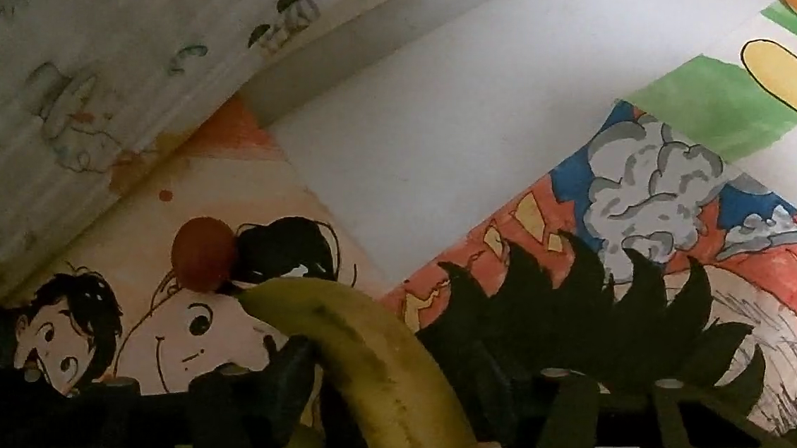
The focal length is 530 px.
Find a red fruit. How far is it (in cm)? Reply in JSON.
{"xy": [202, 263], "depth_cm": 20.6}
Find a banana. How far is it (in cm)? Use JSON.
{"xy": [388, 374], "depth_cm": 12.8}
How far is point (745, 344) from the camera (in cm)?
14.3
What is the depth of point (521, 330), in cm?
17.3
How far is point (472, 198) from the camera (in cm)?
21.1
